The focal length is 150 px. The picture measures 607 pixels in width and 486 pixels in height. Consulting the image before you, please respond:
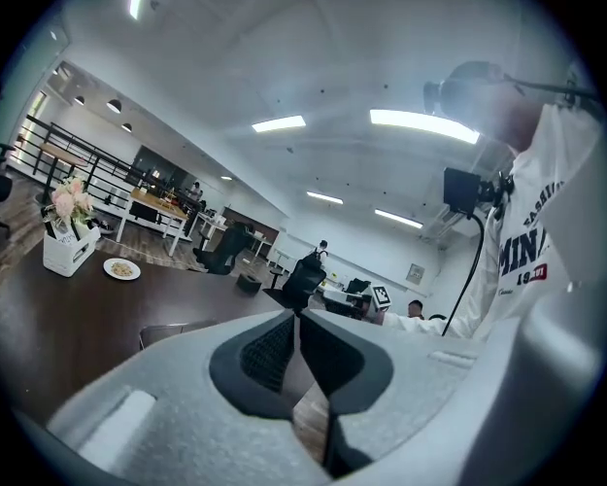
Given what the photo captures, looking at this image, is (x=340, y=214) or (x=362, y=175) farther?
(x=340, y=214)

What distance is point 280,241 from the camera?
19.489 feet

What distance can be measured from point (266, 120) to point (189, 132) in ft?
5.873

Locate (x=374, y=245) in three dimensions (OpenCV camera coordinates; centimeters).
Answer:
(236.9, 8.9, 465.2)

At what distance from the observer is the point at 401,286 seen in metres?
4.093

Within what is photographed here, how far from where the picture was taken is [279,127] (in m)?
2.032

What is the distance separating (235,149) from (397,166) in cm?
395.0

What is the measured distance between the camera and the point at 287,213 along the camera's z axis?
5.793 meters

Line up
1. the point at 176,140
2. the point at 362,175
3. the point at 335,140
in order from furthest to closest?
the point at 176,140, the point at 362,175, the point at 335,140

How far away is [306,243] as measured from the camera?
5.601m

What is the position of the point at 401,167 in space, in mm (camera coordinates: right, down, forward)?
(2058, -1554, 2540)

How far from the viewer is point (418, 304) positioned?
170.2cm

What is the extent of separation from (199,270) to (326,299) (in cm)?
261.7

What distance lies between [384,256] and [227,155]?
17.929ft

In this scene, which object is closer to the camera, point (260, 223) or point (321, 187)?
point (321, 187)

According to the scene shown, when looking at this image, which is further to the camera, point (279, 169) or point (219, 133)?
point (279, 169)

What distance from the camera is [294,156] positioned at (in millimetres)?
3768

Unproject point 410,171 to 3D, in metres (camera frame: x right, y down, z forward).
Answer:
(2.240, -1.471, 2.499)

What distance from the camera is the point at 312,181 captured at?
182.95 inches

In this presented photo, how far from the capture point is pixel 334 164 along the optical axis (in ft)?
11.382

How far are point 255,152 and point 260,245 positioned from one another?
3455 millimetres

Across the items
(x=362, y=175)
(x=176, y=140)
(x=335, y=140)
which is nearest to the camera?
(x=335, y=140)

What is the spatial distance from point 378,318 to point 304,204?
589.1 centimetres
